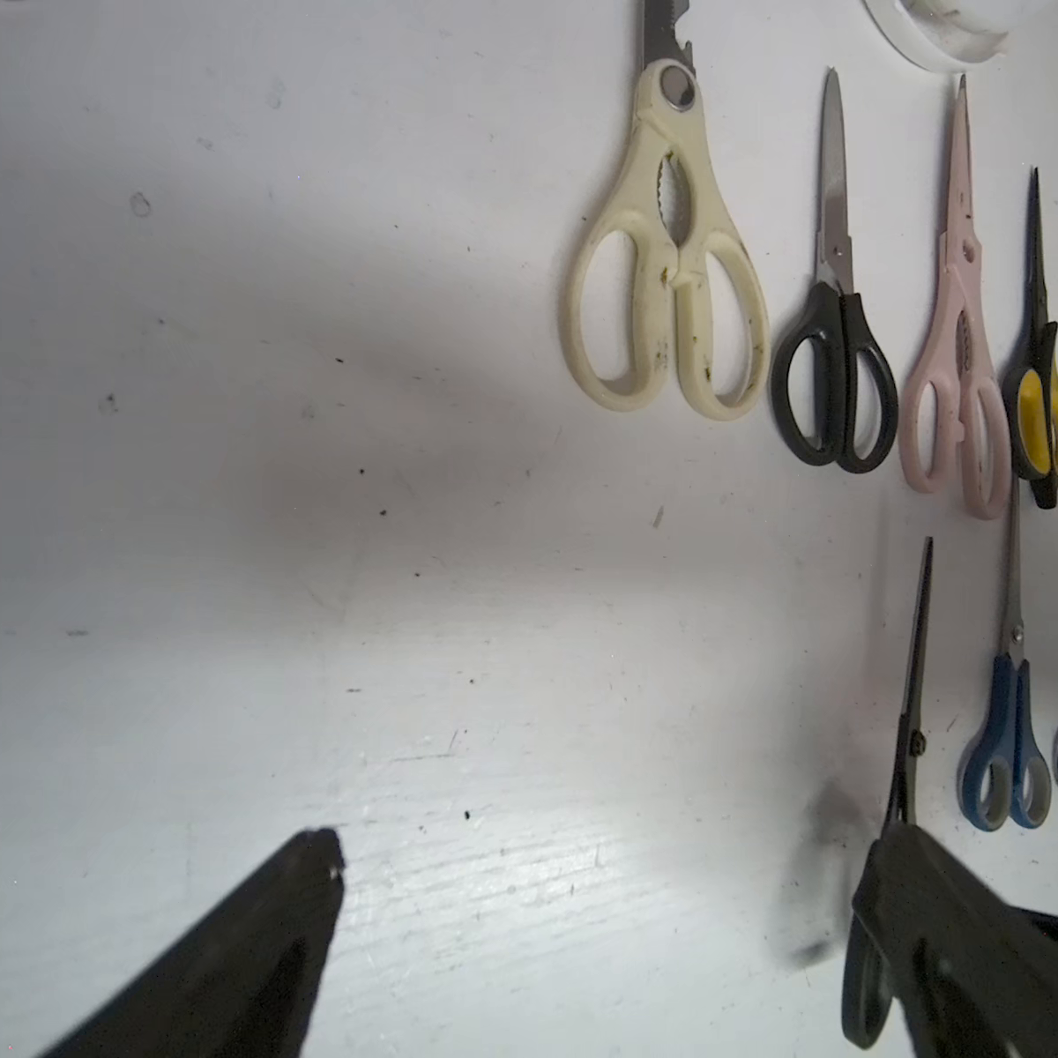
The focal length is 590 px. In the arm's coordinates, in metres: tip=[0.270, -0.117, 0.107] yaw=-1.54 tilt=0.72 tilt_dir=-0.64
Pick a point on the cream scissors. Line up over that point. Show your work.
Cream scissors: at (666, 134)
Spot straight below the gripper: (460, 718)
Error right in the image ≈ 0.066 m
Error up in the image ≈ 0.188 m
Image right, in the arm's axes = (cos(yaw), sin(yaw)) = (cos(-1.54), sin(-1.54)) = (0.031, -1.000)
Image up, in the arm's axes = (-sin(yaw), cos(yaw)) = (1.000, 0.031)
Move = error right · image right + error up · image up = 0.066 · (0.031, -1.000) + 0.188 · (1.000, 0.031) = (0.190, -0.060) m
New position = tip + move = (0.270, -0.117) + (0.190, -0.060) = (0.460, -0.177) m
Distance to move = √(0.190² + (-0.060)²) = 0.199 m
Already lined up (within 0.02 m)? 0.199 ≥ 0.02, so no
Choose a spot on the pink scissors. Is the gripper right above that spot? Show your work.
Pink scissors: at (954, 365)
Spot straight below the gripper: (460, 718)
Error right in the image ≈ 0.234 m
Error up in the image ≈ 0.135 m
Image right, in the arm's axes = (cos(yaw), sin(yaw)) = (cos(-1.54), sin(-1.54)) = (0.031, -1.000)
Image up, in the arm's axes = (-sin(yaw), cos(yaw)) = (1.000, 0.031)
Move = error right · image right + error up · image up = 0.234 · (0.031, -1.000) + 0.135 · (1.000, 0.031) = (0.142, -0.230) m
New position = tip + move = (0.270, -0.117) + (0.142, -0.230) = (0.412, -0.347) m
Distance to move = √(0.142² + (-0.230)²) = 0.270 m
Lined up (within 0.02 m)? 0.270 ≥ 0.02, so no
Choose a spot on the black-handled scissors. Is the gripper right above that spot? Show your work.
Black-handled scissors: at (830, 324)
Spot straight below the gripper: (460, 718)
Error right in the image ≈ 0.148 m
Error up in the image ≈ 0.137 m
Image right, in the arm's axes = (cos(yaw), sin(yaw)) = (cos(-1.54), sin(-1.54)) = (0.031, -1.000)
Image up, in the arm's axes = (-sin(yaw), cos(yaw)) = (1.000, 0.031)
Move = error right · image right + error up · image up = 0.148 · (0.031, -1.000) + 0.137 · (1.000, 0.031) = (0.142, -0.144) m
New position = tip + move = (0.270, -0.117) + (0.142, -0.144) = (0.412, -0.261) m
Distance to move = √(0.142² + (-0.144)²) = 0.202 m
Lined up (within 0.02 m)? 0.202 ≥ 0.02, so no
